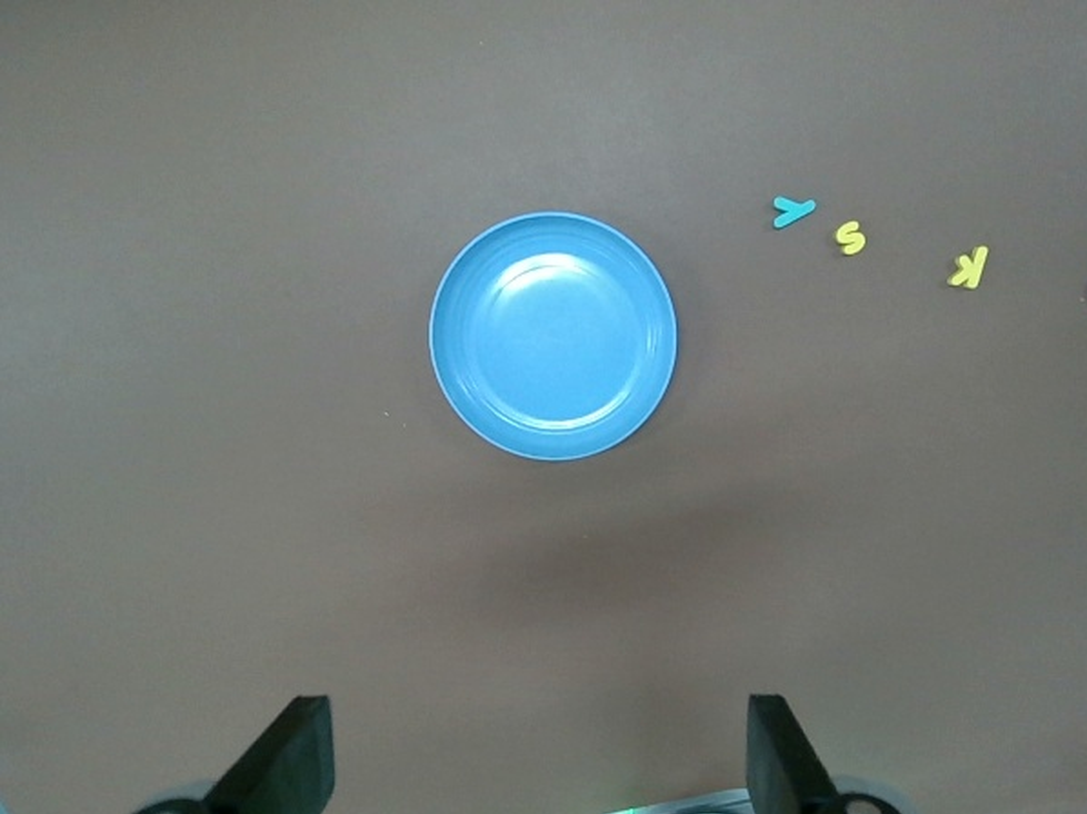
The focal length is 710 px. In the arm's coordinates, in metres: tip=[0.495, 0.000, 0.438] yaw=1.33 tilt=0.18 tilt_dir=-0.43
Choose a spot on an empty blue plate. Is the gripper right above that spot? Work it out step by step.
Empty blue plate: pixel (551, 338)
Going straight down, the gripper lands at: (592, 382)
Error right in the picture ≈ -0.033 m
Error up in the picture ≈ 0.036 m
Picture right, in the arm's axes = (cos(yaw), sin(yaw)) = (cos(1.33), sin(1.33)) = (0.238, 0.971)
Picture up, in the arm's axes = (-sin(yaw), cos(yaw)) = (-0.971, 0.238)
Move = error right · picture right + error up · picture up = -0.033 · (0.238, 0.971) + 0.036 · (-0.971, 0.238) = (-0.043, -0.023) m
New position = tip + move = (0.495, 0.000) + (-0.043, -0.023) = (0.452, -0.023) m
Distance to move = √((-0.043)² + (-0.023)²) = 0.049 m
Lined up (within 0.02 m)? 0.049 ≥ 0.02, so no
